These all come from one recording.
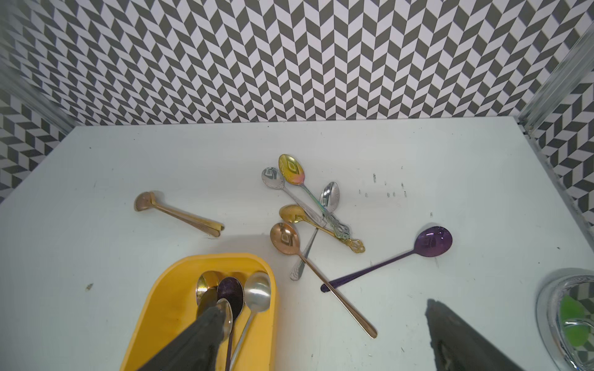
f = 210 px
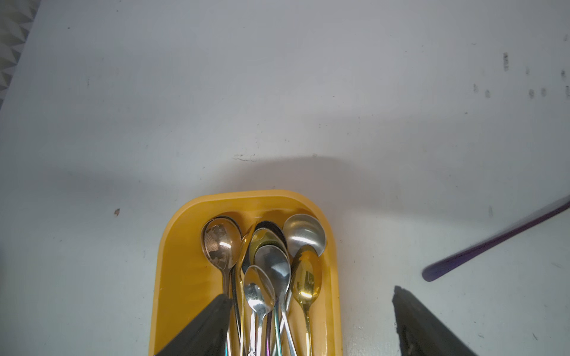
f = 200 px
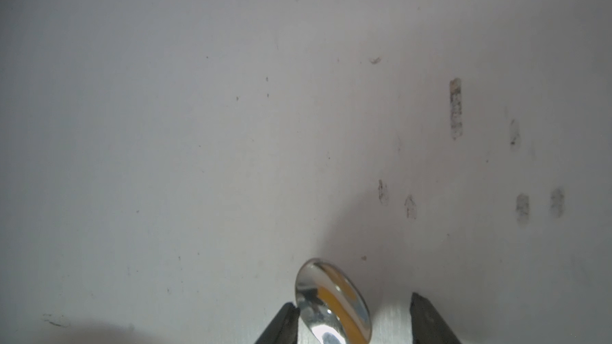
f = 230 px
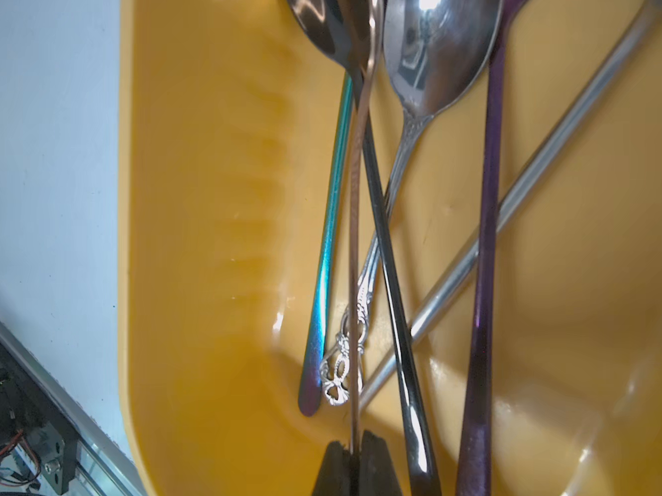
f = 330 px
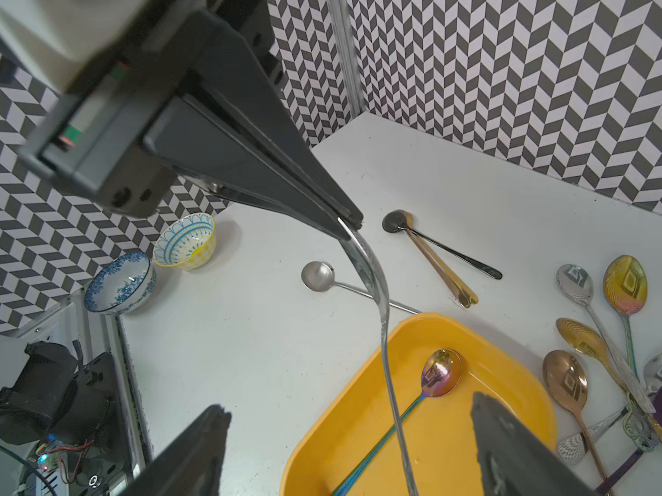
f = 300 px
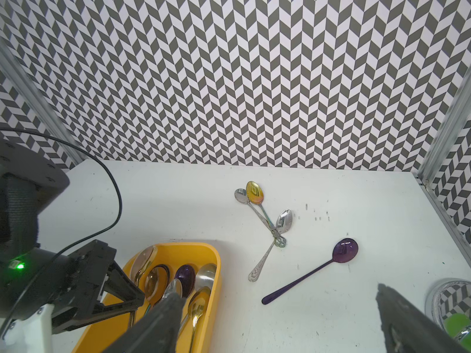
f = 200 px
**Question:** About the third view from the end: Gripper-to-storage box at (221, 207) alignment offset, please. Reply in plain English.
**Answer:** Centering the claw on the storage box at (221, 207) means moving it 43 mm left and 49 mm up.

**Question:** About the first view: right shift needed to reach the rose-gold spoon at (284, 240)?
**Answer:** no

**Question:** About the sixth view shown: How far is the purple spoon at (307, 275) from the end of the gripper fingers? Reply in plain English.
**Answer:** The purple spoon at (307, 275) lies roughly 311 mm from the fingertips.

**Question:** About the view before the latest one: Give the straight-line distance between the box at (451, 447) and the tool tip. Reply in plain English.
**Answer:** The box at (451, 447) is located 289 mm from the end effector's fingertips.

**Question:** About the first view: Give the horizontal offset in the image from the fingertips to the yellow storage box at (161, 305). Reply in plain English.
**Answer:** Taken left-right from the claw, the yellow storage box at (161, 305) is located 203 mm left.

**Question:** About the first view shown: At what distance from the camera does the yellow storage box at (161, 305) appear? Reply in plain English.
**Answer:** Relative to the camera, the yellow storage box at (161, 305) sits at a depth of 275 mm.

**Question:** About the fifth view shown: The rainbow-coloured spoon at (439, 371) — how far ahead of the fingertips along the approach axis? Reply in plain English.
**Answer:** Projected onto the approach axis, the distance from the fingertips to the rainbow-coloured spoon at (439, 371) comes to 178 mm.

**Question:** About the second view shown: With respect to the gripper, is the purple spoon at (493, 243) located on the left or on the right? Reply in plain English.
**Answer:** To line up with the purple spoon at (493, 243), the gripper must shift right.

